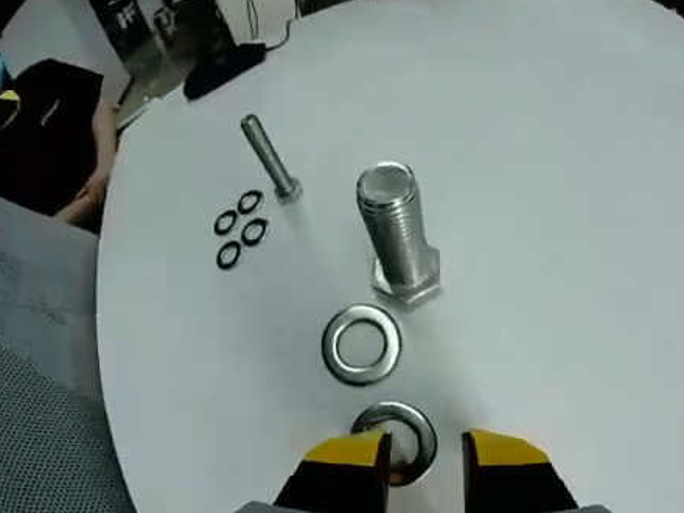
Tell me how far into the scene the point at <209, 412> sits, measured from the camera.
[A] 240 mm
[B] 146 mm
[B] 146 mm

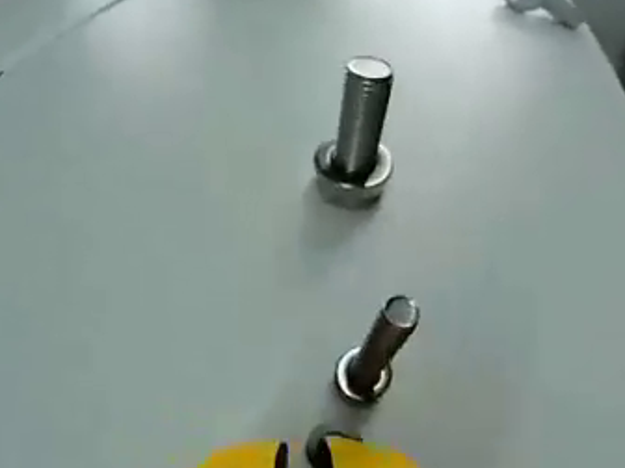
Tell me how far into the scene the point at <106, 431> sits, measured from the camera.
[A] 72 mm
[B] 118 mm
[B] 118 mm

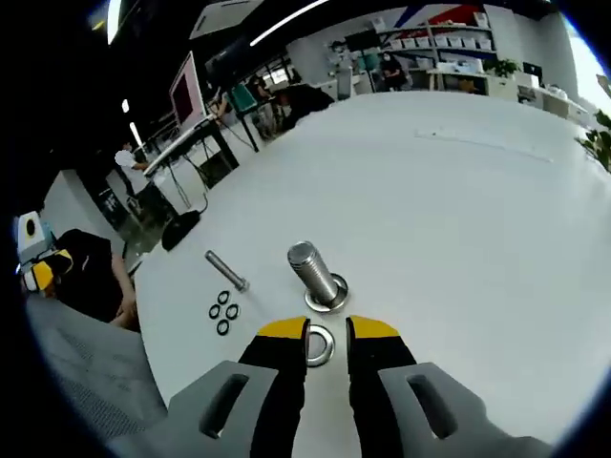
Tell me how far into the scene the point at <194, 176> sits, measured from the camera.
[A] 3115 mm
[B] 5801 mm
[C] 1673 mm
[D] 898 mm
[C] 1673 mm

